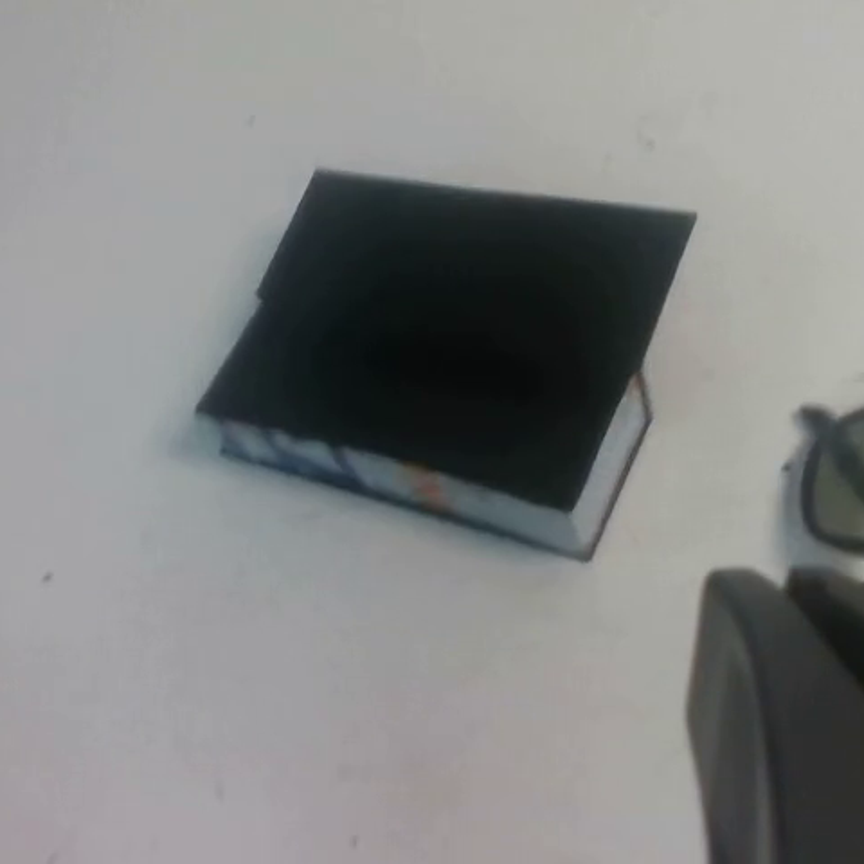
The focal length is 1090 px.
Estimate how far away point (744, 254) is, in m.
0.440
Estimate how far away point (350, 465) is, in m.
0.423
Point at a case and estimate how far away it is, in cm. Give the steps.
Position in the image: (461, 351)
Opposite edges: (397, 502), (490, 192)
Size in pixels = sqrt((490 - 397)**2 + (502 - 192)**2) = 324 px
True size ~ 13.0 cm
Distance = focal length * true size / size in pixels = 1090 * 13.0 / 324 = 43.7 cm
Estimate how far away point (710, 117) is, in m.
0.485
